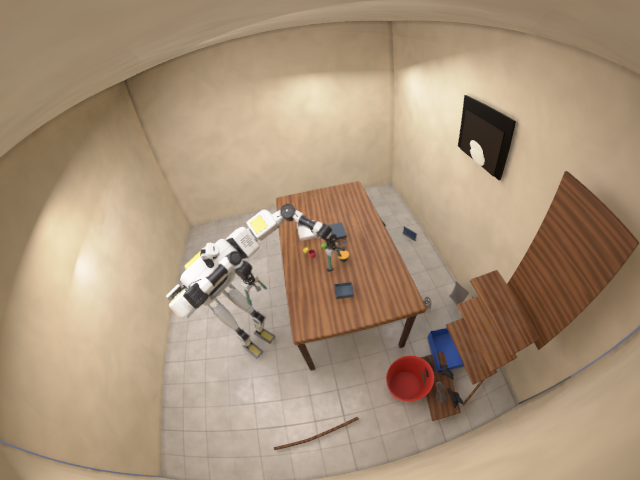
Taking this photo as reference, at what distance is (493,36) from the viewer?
1.199 m

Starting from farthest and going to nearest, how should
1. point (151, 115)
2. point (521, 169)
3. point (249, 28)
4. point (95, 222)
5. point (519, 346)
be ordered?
point (151, 115)
point (95, 222)
point (521, 169)
point (249, 28)
point (519, 346)

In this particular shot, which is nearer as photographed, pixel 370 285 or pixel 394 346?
pixel 370 285

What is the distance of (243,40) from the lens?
2.386 metres

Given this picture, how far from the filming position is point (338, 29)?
247.7cm

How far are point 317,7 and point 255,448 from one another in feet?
9.639

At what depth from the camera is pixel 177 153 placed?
10.420 feet

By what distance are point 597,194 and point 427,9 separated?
128.7 centimetres

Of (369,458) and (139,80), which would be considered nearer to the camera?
(369,458)

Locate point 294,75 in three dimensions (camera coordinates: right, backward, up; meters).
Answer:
(-0.312, -2.818, 2.014)

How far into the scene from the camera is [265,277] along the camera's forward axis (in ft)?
10.305

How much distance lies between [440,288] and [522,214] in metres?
1.388

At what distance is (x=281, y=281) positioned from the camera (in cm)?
307.2

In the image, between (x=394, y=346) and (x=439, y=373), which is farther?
(x=394, y=346)

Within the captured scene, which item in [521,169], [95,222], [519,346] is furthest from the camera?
[95,222]

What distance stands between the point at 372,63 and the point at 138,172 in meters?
3.229

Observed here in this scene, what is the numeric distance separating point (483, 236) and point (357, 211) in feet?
4.041

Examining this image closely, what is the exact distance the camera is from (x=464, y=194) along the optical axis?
2274 mm

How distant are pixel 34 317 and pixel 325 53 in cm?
378.1

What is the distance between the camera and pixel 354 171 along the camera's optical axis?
3.956 metres

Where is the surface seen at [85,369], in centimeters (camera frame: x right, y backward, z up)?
(-175.8, -126.8, -97.1)

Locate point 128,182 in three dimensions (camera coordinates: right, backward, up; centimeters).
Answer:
(-216.6, -241.8, 65.0)

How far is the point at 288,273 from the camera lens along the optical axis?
210.4 cm
